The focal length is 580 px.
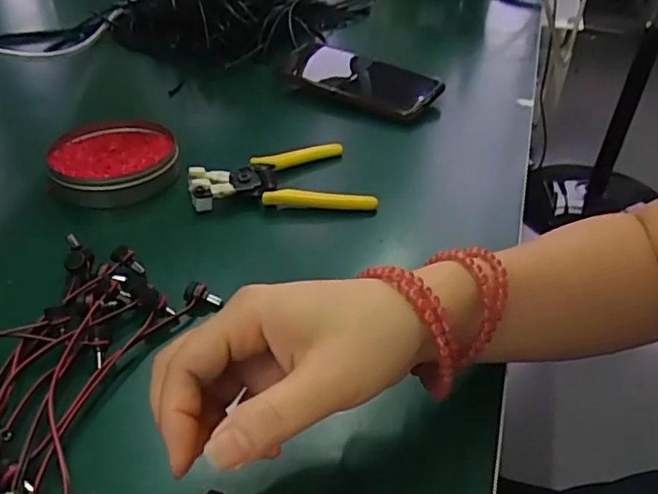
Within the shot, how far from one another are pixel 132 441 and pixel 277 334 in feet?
0.400

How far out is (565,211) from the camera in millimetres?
2009

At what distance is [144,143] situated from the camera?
49.2 centimetres

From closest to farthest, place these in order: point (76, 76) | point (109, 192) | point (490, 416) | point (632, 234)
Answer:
point (490, 416) < point (632, 234) < point (109, 192) < point (76, 76)

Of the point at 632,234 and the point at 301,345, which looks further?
the point at 632,234

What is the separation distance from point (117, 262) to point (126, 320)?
43 mm

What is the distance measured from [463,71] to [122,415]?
3.431 ft

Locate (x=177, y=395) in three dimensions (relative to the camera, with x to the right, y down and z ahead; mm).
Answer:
(-53, 52, 198)

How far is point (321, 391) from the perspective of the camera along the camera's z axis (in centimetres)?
19.8

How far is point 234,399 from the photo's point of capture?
0.237 metres

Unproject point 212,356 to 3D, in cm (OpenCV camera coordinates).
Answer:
(-4.2, 3.9, 20.4)

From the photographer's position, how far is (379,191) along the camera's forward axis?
140.0cm

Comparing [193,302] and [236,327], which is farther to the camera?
[193,302]

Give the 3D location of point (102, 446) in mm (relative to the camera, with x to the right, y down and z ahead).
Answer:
(-109, 96, 270)

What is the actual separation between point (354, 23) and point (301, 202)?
1.649ft

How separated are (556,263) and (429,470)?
116mm

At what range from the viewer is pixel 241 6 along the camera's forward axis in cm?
69.0

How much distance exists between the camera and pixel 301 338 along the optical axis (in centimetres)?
20.9

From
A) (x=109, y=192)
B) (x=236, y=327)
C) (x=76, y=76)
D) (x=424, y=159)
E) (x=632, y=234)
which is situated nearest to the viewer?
(x=236, y=327)

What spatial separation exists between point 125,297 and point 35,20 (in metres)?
0.910

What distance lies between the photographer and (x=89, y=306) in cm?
32.5

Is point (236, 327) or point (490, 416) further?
point (490, 416)

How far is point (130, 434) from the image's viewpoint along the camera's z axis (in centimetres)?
28.1
